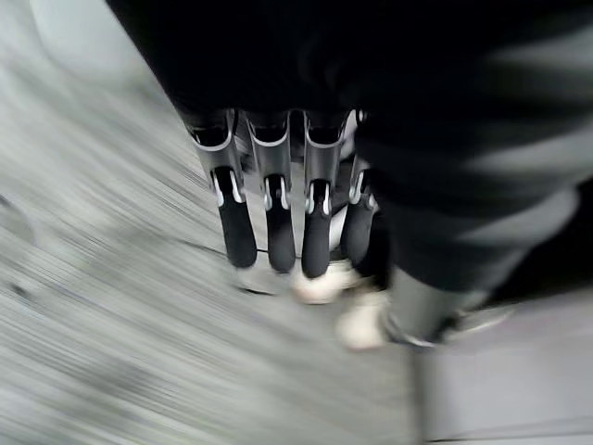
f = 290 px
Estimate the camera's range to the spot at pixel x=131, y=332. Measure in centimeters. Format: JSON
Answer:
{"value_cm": 52.9}
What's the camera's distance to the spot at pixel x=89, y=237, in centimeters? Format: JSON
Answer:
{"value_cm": 57.8}
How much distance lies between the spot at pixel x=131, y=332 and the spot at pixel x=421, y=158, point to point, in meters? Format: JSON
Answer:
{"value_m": 0.608}
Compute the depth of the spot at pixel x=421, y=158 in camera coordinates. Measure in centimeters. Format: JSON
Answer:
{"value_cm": 6.1}
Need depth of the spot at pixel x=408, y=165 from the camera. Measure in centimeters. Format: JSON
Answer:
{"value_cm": 6.4}
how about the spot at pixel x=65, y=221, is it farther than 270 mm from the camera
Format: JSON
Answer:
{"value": true}
